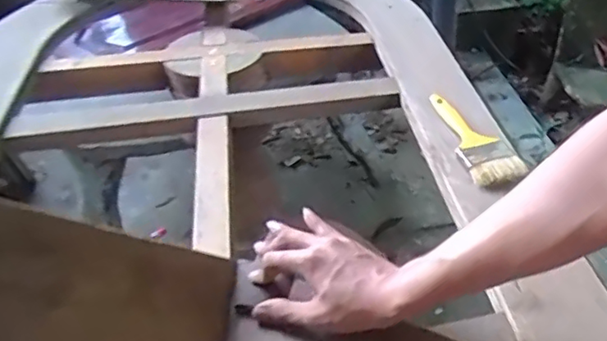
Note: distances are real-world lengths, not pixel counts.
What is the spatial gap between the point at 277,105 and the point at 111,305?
0.50m

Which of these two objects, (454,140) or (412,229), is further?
(412,229)

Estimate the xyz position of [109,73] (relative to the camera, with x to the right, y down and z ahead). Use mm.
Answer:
(-318, -167, 1042)

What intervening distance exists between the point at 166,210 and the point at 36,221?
145.2cm

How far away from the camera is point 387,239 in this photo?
1.60 meters

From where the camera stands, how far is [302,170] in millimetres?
1816

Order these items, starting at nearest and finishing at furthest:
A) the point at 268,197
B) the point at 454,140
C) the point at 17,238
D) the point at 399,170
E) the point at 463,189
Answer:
the point at 17,238 < the point at 463,189 < the point at 454,140 < the point at 268,197 < the point at 399,170

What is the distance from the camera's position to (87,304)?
43.6cm

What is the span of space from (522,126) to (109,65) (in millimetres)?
1183

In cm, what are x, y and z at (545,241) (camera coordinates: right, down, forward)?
(18.4, 5.5, 43.1)

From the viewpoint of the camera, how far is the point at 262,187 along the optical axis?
129.6cm

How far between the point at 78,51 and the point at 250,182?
1.955 ft

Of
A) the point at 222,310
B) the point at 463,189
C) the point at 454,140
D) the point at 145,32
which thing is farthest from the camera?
the point at 145,32

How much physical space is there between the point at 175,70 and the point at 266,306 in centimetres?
58.1

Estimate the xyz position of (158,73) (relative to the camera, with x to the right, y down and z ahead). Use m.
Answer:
(-0.241, -0.169, 1.048)

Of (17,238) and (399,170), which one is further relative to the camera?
(399,170)

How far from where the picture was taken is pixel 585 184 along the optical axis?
404 mm

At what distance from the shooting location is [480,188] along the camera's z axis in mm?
692

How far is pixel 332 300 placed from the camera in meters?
0.54

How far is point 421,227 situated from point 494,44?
33.71 inches

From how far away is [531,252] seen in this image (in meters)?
0.44

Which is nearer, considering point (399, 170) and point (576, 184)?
point (576, 184)

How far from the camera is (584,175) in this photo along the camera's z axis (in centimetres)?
40.5
